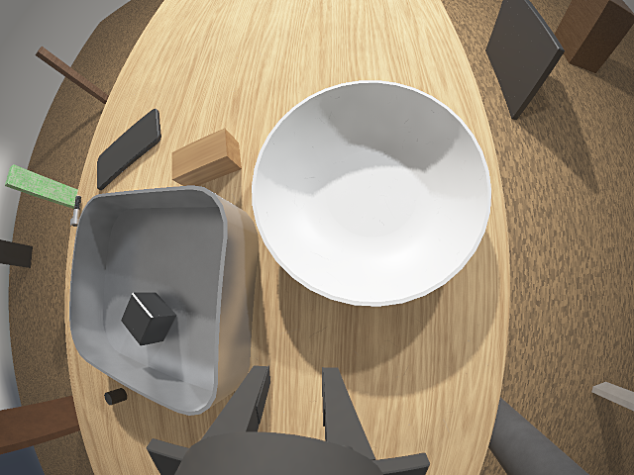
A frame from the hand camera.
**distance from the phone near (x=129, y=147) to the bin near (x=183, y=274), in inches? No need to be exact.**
Roughly 8 in in a straight line.

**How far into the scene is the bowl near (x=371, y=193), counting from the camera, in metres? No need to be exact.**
The camera is 0.23 m from the bowl near (x=371, y=193).

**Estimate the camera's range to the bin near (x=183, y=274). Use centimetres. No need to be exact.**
Looks like 25 cm.

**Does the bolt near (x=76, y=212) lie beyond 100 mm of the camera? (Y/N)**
Y

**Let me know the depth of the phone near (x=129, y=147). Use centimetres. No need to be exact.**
The depth is 30 cm.

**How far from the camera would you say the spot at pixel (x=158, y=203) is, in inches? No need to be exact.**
10 in from the camera.

